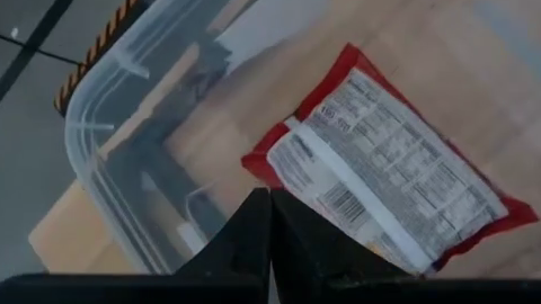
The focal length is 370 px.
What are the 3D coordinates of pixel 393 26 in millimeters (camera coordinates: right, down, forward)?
(89, -91, 269)

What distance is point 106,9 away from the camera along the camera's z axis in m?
1.263

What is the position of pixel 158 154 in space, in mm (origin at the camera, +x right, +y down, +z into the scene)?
(-100, 2, 318)

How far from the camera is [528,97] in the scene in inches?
9.88

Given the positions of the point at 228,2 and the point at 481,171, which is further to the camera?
the point at 481,171

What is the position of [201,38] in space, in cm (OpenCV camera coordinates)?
(-3.5, -5.8, 18.2)

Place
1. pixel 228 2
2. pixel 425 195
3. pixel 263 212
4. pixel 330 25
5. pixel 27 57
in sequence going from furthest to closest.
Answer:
pixel 27 57
pixel 330 25
pixel 425 195
pixel 228 2
pixel 263 212

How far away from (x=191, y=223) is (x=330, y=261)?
10.20 inches

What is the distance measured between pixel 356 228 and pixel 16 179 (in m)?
1.604

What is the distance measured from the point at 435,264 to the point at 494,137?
94mm

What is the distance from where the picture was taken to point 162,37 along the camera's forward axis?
6.49 inches

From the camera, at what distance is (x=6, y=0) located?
138.9 cm

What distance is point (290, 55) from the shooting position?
28.9 cm

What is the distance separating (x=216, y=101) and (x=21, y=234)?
1519 mm

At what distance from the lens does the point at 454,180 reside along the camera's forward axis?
0.234 meters

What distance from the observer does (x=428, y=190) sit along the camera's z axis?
0.778ft

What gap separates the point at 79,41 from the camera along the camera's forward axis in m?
1.302

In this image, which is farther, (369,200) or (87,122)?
(369,200)

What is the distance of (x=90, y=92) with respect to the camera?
16.7cm

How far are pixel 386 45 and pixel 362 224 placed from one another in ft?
0.427

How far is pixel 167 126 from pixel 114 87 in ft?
0.490

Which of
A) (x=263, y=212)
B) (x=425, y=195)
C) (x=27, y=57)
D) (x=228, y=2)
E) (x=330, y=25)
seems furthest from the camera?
(x=27, y=57)

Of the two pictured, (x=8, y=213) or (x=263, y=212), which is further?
(x=8, y=213)
